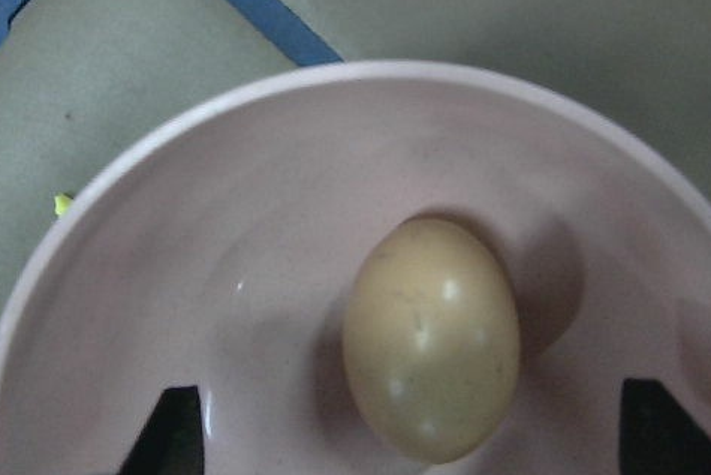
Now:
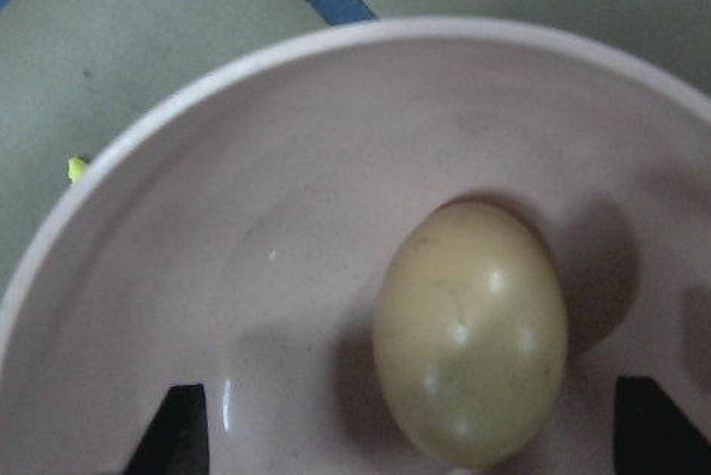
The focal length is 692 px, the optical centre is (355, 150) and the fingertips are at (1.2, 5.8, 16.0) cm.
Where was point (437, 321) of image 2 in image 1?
[398, 328]
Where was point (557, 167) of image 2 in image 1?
[504, 184]
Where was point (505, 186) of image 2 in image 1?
[459, 203]
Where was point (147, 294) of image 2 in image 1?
[132, 316]
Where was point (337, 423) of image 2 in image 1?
[316, 430]
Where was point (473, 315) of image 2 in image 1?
[431, 321]
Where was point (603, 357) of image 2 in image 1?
[557, 356]
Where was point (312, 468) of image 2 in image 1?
[295, 474]
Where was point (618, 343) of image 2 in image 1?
[570, 343]
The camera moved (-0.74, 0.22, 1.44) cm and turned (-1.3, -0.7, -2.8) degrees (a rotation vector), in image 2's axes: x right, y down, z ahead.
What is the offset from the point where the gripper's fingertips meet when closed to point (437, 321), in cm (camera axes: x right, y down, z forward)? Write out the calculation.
Same point in image 1: (398, 328)
Lens distortion: small
Without the rotation = (398, 328) rotated by (1.3, 0.7, 2.8) degrees = (398, 314)
Disparity in x = 398 - 437 = -39 px
Pixels from centre = 398 - 355 = 43 px
Depth = (focal length * move right - pixels from centre * move ahead) / disparity = (692 * (-0.74) - 43 * 1.44) / (-39) = (-512.08 - 61.92) / (-39) = -574 / (-39) = 14.7 cm
Right of the camera = (x - centre x) * depth / focal length = (437 - 355) * 14.7 / 692 = 1.7 cm
Down from the camera = (y - centre y) * depth / focal length = (321 - 150) * 14.7 / 692 = 3.6 cm
Offset = (right, down, depth) - fingertips = (1.7, 3.6, 14.7) - (1.2, 5.8, 16.0) = (0.5, -2.2, -1.3) cm
If I closed now, would that point be between the fingertips? no
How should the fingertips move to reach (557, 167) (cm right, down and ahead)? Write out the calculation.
Same point in image 1: (504, 184)
Lens distortion: small
Without the rotation = (504, 184) rotated by (1.3, 0.7, 2.8) degrees = (511, 176)
Disparity in x = 511 - 557 = -46 px
Pixels from centre = 511 - 355 = 156 px
Depth = (focal length * move right - pixels from centre * move ahead) / disparity = (692 * (-0.74) - 156 * 1.44) / (-46) = (-512.08 - 224.64) / (-46) = -736.72 / (-46) = 16.0 cm
Right of the camera = (x - centre x) * depth / focal length = (557 - 355) * 16.0 / 692 = 4.7 cm
Down from the camera = (y - centre y) * depth / focal length = (167 - 150) * 16.0 / 692 = 0.4 cm
Offset = (right, down, depth) - fingertips = (4.7, 0.4, 16.0) - (1.2, 5.8, 16.0) = (3.5, -5.4, 0.0) cm
If I closed now, would that point be between the fingertips? no
